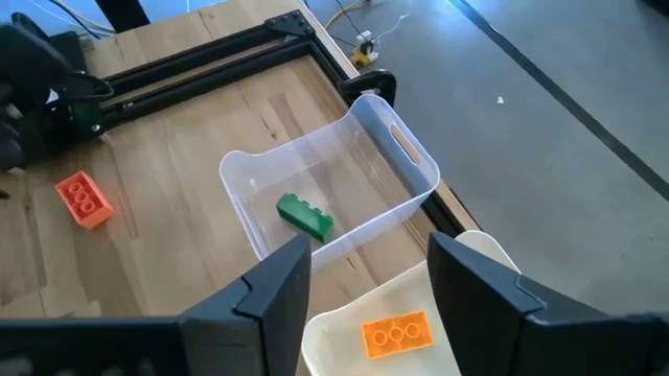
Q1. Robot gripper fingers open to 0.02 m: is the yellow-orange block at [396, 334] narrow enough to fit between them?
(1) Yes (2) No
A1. 2

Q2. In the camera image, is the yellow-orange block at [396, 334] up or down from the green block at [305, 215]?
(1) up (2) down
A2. 2

